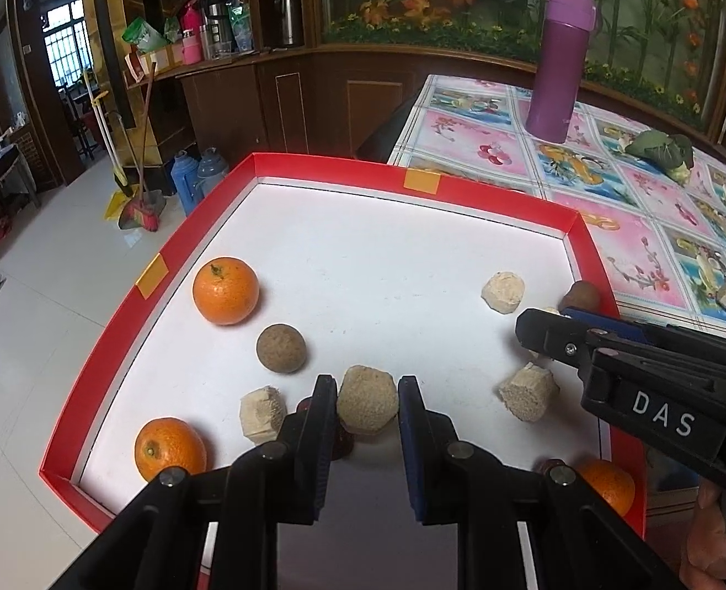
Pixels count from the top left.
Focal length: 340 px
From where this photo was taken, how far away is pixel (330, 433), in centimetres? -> 9.7 centimetres
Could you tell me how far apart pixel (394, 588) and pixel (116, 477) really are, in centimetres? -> 13.5 centimetres
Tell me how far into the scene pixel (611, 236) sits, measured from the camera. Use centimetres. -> 25.1 centimetres
